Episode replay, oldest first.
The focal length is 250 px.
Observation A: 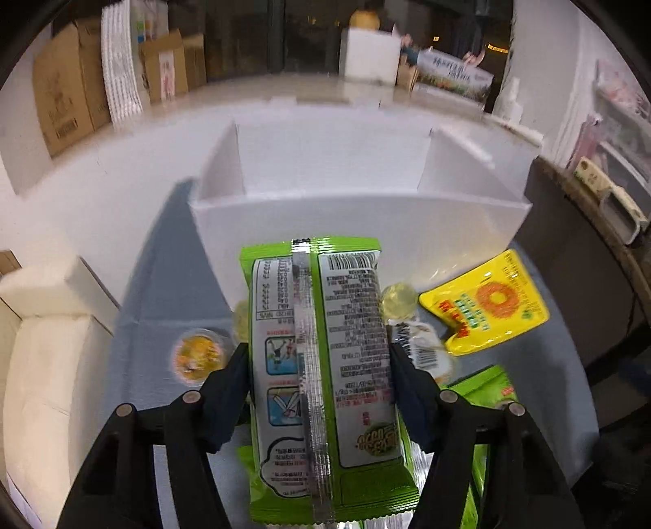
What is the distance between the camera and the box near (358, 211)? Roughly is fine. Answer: ~15 centimetres
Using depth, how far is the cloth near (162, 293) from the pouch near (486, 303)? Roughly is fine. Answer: ~33 centimetres
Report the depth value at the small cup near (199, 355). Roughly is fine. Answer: ~17 centimetres
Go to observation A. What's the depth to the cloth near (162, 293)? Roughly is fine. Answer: ~23 centimetres
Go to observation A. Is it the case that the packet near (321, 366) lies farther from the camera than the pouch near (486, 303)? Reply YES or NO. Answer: NO
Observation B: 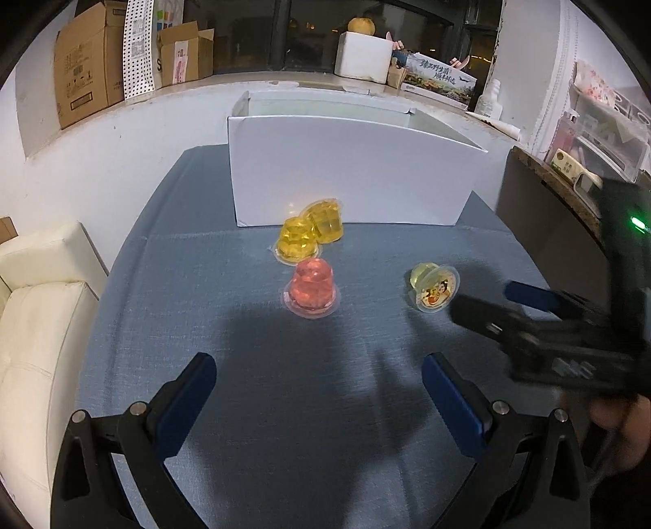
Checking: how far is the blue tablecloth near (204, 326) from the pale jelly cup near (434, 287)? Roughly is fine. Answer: ~19 centimetres
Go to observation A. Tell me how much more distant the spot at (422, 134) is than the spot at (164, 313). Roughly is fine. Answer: ~8 centimetres
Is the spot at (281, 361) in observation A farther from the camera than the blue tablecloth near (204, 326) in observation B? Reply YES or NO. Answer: NO
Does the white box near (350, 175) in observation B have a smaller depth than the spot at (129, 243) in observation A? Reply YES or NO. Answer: YES
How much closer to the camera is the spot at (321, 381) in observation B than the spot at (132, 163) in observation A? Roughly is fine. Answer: 16 centimetres
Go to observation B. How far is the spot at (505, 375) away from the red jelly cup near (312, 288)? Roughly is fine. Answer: ~20 centimetres
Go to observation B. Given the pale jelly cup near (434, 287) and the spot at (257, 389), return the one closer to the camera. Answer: The spot at (257, 389)
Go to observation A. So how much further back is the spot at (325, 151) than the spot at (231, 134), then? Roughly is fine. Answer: ~7 centimetres
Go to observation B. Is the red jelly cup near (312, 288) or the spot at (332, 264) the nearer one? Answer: The red jelly cup near (312, 288)
